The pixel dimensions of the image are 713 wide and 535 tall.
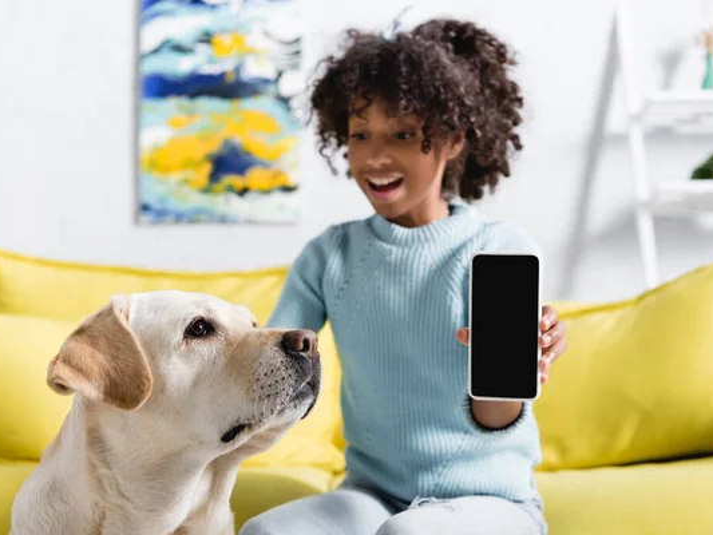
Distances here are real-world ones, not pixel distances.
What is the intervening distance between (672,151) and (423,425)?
135 cm

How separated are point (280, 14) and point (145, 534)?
68.3 inches

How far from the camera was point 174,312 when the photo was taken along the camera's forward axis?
1.04 m

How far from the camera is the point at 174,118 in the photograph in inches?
98.4

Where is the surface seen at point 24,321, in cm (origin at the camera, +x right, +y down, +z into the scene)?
(-63, 10, 178)

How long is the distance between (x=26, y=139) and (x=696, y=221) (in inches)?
70.9

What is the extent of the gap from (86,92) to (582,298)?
4.73 feet

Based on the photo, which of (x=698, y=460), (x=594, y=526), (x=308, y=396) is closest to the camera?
(x=308, y=396)

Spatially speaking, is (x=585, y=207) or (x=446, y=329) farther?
(x=585, y=207)

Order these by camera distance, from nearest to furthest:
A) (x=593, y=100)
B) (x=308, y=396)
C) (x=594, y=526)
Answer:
(x=308, y=396), (x=594, y=526), (x=593, y=100)

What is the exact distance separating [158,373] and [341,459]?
2.94ft

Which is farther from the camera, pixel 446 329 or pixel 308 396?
pixel 446 329

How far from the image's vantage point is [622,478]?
1.53 m

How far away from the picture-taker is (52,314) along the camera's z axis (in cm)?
192

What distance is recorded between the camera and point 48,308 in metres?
1.93

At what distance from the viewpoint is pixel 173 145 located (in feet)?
8.20

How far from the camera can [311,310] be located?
1503mm

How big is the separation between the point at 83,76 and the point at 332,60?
1.19 m

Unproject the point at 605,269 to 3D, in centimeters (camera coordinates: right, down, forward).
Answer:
(65, 1, 244)

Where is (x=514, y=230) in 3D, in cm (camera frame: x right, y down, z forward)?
(25, -6, 147)

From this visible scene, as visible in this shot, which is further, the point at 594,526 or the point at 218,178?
the point at 218,178

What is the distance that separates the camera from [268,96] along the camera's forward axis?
2474 mm

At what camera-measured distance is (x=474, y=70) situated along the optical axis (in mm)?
1594
